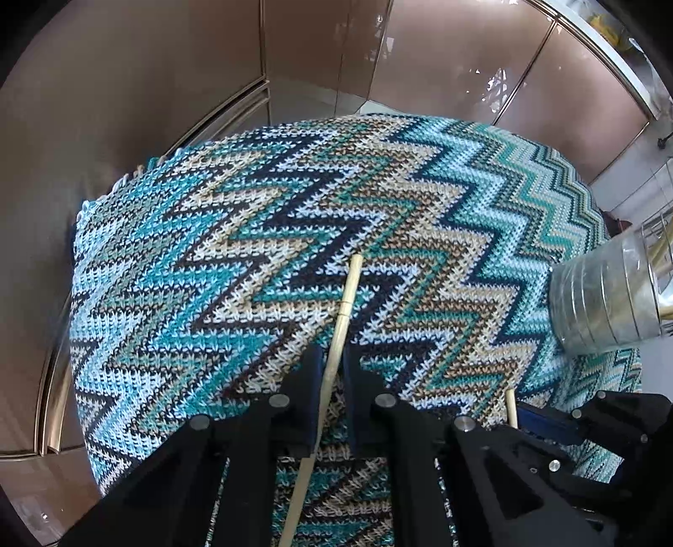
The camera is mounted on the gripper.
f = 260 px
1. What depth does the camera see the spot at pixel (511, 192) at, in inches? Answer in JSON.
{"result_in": 6.8}
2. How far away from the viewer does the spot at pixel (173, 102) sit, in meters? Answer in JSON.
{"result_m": 0.168}
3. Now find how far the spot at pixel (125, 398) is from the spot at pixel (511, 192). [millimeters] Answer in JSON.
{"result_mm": 316}
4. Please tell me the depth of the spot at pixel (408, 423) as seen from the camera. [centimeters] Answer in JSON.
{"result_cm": 6.6}
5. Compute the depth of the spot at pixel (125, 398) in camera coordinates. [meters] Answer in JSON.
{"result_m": 0.101}
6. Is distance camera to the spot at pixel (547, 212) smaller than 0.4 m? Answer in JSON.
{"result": true}
